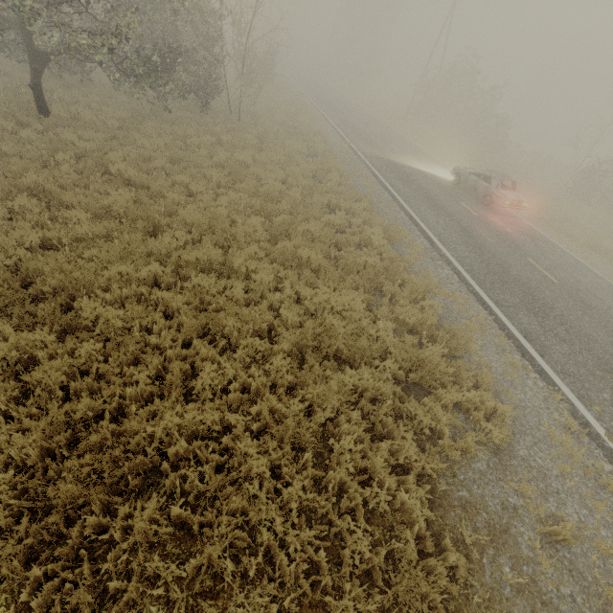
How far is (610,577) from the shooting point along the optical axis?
421cm

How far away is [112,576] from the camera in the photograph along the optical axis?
3.29 meters

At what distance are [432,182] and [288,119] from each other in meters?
11.5

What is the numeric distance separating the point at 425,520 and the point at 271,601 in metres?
2.33

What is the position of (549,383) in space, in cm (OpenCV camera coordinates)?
(540, 171, 681)

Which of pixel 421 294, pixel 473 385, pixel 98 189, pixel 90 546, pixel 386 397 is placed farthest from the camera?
pixel 98 189

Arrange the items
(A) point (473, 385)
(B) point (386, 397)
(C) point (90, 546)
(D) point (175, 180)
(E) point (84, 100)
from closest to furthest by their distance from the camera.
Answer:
(C) point (90, 546) < (B) point (386, 397) < (A) point (473, 385) < (D) point (175, 180) < (E) point (84, 100)

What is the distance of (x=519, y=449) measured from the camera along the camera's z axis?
214 inches

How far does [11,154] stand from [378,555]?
13122 millimetres

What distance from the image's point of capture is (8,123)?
1048 centimetres

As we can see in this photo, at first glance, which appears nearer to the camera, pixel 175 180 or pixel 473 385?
pixel 473 385

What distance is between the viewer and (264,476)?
390 centimetres

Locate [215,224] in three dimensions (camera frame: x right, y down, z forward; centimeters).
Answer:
(-236, -214, 800)

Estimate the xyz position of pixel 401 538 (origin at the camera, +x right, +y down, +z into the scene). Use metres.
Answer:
(1.29, 3.14, 4.15)

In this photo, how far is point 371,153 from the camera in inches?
747

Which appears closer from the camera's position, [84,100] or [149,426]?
[149,426]

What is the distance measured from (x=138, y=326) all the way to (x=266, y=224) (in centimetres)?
504

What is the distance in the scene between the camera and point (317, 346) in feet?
20.5

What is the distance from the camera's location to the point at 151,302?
6.08m

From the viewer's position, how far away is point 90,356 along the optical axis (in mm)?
4926

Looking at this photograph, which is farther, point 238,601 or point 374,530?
point 374,530
